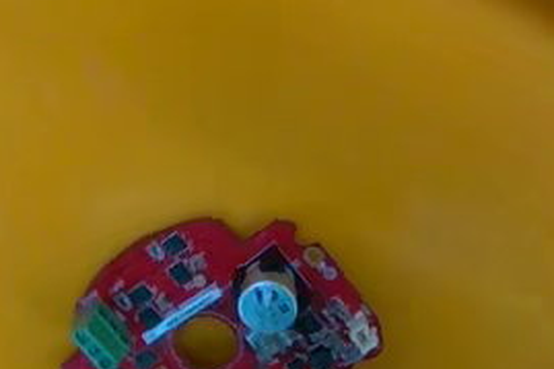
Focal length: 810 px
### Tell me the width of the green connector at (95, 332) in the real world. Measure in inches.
0.7

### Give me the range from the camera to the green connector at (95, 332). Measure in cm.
23.1

